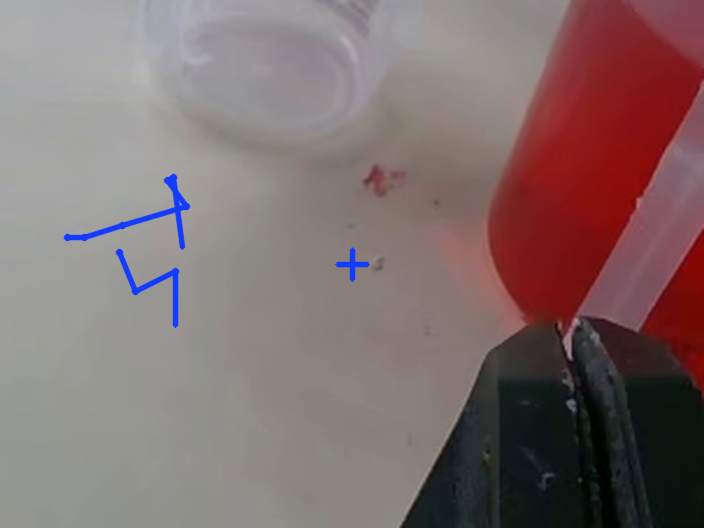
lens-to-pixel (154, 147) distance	22.4 centimetres
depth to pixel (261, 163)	22.8 centimetres
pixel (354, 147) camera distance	24.0 centimetres
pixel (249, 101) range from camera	23.2 centimetres
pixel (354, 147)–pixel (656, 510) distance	18.6 centimetres
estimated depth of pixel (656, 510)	6.1 centimetres
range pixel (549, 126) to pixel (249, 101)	8.1 centimetres
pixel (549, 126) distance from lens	18.5 centimetres
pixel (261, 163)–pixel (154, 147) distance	2.5 centimetres
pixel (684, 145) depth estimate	12.8 centimetres
